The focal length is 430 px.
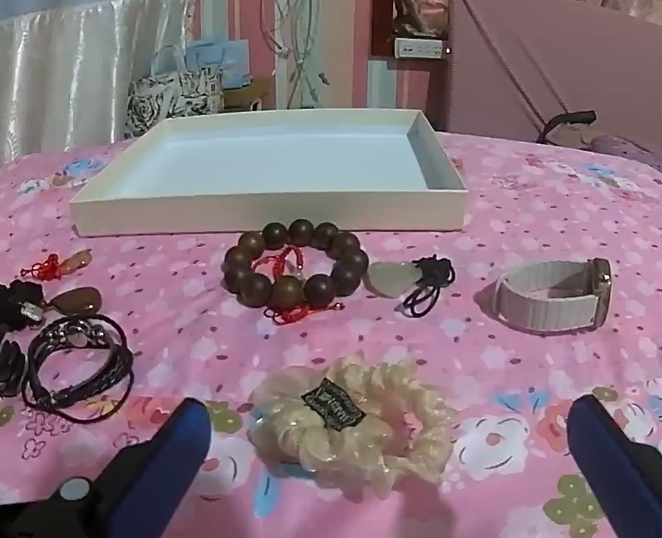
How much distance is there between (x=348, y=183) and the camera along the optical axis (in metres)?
0.401

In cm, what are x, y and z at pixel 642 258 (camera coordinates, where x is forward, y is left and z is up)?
(28.0, -24.6, 0.9)

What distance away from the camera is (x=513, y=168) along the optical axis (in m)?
0.414

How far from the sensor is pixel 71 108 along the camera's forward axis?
2.328 feet

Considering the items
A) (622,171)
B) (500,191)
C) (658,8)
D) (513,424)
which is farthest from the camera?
(658,8)

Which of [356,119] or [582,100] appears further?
[582,100]

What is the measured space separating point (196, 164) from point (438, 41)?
0.998 metres

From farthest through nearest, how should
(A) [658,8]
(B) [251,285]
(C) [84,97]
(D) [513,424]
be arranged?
1. (A) [658,8]
2. (C) [84,97]
3. (B) [251,285]
4. (D) [513,424]

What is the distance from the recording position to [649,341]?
8.31 inches

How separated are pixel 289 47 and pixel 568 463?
1.335m

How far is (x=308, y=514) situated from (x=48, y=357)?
18.3 cm

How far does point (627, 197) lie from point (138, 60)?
104.9 cm

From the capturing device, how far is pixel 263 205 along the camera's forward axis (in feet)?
1.049

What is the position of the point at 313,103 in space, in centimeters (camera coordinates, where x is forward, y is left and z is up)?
(130.7, 6.4, 52.3)

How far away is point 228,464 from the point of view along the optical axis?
171 millimetres

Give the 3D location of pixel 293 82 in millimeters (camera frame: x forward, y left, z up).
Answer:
(1281, 131, 587)

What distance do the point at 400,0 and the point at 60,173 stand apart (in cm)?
108.0

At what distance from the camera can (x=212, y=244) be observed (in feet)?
1.055

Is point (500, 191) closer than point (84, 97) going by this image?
Yes

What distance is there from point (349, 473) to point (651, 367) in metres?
0.181

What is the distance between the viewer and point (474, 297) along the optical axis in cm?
26.1

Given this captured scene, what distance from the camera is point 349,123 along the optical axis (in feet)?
1.680

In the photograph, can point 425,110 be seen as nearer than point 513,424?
No
